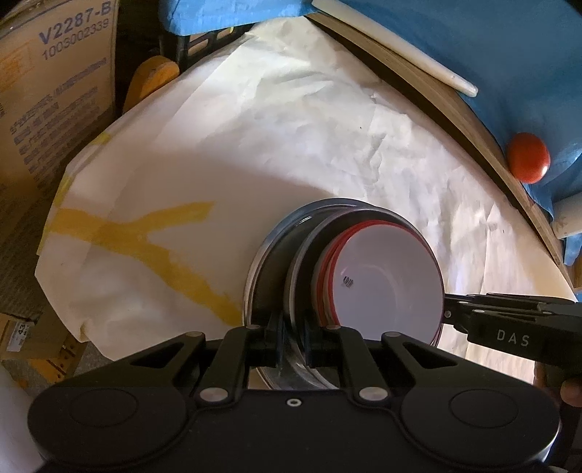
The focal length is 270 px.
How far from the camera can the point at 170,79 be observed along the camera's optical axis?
175 mm

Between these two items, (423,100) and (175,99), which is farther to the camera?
(423,100)

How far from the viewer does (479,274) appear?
0.979 feet

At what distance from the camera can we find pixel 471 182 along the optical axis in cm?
32.7

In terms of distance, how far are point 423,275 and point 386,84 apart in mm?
270

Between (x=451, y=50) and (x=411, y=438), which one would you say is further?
(x=451, y=50)

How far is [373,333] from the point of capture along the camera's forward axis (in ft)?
0.473

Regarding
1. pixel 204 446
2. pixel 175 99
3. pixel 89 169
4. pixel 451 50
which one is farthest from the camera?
pixel 451 50

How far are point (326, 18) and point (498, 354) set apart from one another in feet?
1.593

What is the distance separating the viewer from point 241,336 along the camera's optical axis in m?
0.091

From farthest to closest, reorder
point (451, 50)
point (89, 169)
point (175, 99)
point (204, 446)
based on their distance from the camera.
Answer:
point (451, 50)
point (175, 99)
point (89, 169)
point (204, 446)

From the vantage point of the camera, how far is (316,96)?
0.257m

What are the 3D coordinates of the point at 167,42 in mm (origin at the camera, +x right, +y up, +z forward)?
(-111, 175, 159)

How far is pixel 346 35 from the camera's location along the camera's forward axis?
22.8 centimetres

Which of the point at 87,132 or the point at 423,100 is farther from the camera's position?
the point at 423,100

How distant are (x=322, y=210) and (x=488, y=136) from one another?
288 mm

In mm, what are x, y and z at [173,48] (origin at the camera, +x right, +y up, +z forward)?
(-106, 170, 165)

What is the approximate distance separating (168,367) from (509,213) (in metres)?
0.490

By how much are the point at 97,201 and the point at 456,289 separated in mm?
351

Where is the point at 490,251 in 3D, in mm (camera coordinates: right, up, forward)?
(278, -3, 321)

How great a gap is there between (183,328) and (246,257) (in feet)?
0.225

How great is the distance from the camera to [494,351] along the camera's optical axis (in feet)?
0.945

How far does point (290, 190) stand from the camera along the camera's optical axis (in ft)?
0.727
